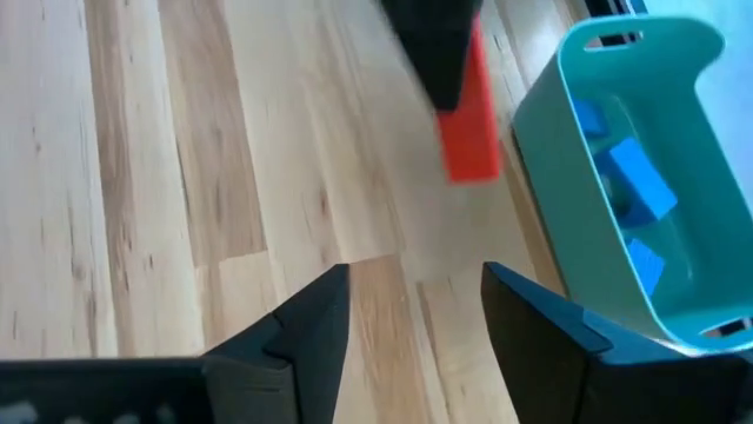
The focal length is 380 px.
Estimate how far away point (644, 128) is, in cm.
31.7
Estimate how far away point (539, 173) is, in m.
0.273
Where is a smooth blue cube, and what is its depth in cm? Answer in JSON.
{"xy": [590, 113], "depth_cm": 30.4}
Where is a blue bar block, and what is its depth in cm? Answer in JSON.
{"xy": [624, 164], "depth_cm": 27.5}
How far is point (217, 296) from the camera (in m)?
0.228
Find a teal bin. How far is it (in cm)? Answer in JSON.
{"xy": [637, 77], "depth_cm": 30.3}
